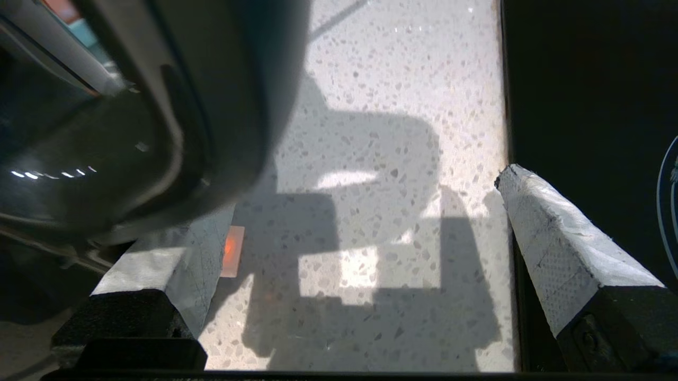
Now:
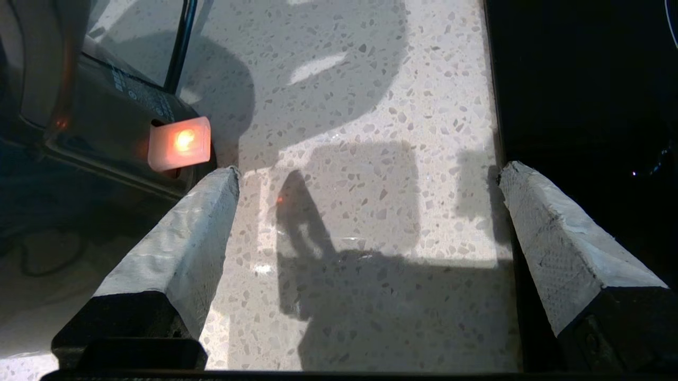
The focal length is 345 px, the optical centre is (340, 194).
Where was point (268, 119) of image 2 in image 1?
[285, 216]
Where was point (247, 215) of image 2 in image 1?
[242, 319]
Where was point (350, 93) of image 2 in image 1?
[375, 213]
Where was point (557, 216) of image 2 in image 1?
on the gripper
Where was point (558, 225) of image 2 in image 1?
on the gripper
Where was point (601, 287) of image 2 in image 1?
on the gripper
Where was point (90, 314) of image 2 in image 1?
on the gripper
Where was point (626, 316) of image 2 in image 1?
on the gripper
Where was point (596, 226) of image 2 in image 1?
on the gripper
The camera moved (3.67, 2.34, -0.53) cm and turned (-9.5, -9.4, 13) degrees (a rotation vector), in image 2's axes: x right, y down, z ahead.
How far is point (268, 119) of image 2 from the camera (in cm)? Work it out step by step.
Same point in image 1: (285, 216)
Lens distortion: small
Without the rotation = (285, 216) rotated by (9.5, 9.4, -13) degrees = (341, 164)
Shift in x = 341 - 268 = 73 px
Pixels from centre = 341 - 340 = 1 px
Depth = (focal length * move right - pixels from centre * move ahead) / shift = (345 * 3.67 - 1 * (-0.53)) / 73 = (1266.15 - (-0.53)) / 73 = 1266.68 / 73 = 17.4 cm
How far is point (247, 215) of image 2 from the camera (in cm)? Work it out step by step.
Same point in image 1: (242, 319)
Lens distortion: small
Without the rotation = (242, 319) rotated by (9.5, 9.4, -13) degrees = (326, 267)
Shift in x = 326 - 247 = 79 px
Pixels from centre = 326 - 340 = -14 px
Depth = (focal length * move right - pixels from centre * move ahead) / shift = (345 * 3.67 - (-14) * (-0.53)) / 79 = (1266.15 - 7.42) / 79 = 1258.73 / 79 = 15.9 cm
